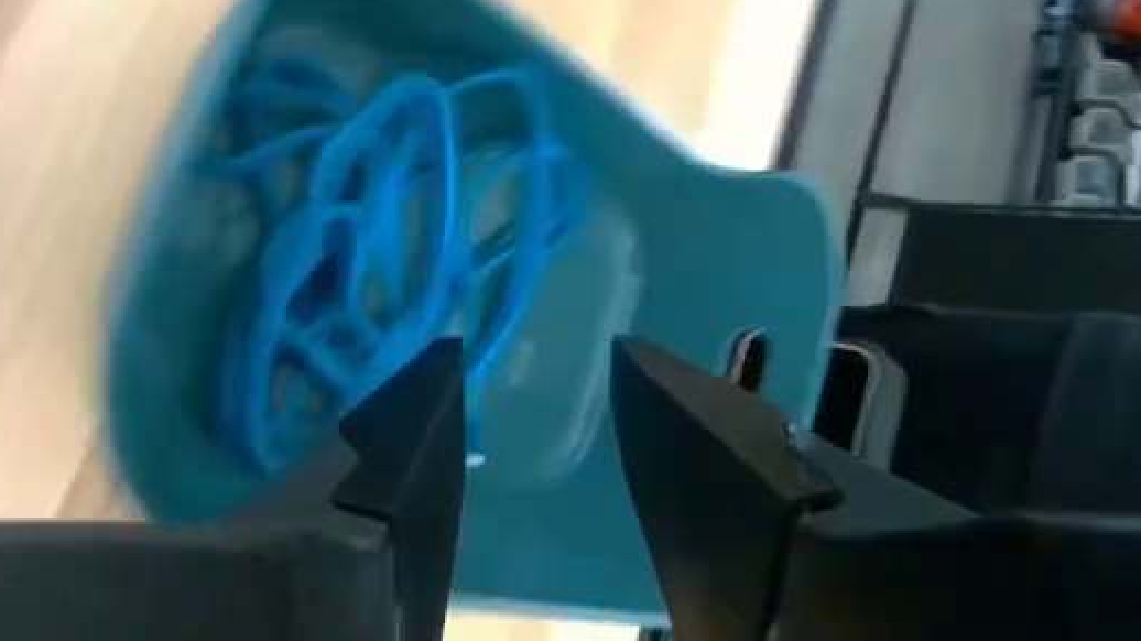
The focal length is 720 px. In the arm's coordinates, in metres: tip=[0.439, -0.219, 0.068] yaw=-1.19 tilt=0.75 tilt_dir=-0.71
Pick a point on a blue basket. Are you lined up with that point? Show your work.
Blue basket: pixel (694, 263)
Going straight down, the gripper lands at: (380, 342)
Error right in the picture: about 0.096 m
Error up in the picture: about 0.013 m
Picture right, in the arm's axes = (cos(yaw), sin(yaw)) = (cos(-1.19), sin(-1.19)) = (0.372, -0.928)
Picture up, in the arm's axes = (-sin(yaw), cos(yaw)) = (0.928, 0.372)
Move = error right * picture right + error up * picture up = 0.096 * (0.372, -0.928) + 0.013 * (0.928, 0.372) = (0.048, -0.084) m
New position = tip + move = (0.439, -0.219) + (0.048, -0.084) = (0.487, -0.303) m
Length of the move = sqrt(0.048^2 + (-0.084)^2) = 0.097 m
Lined up (within 0.02 m)? 0.097 >= 0.02, so no
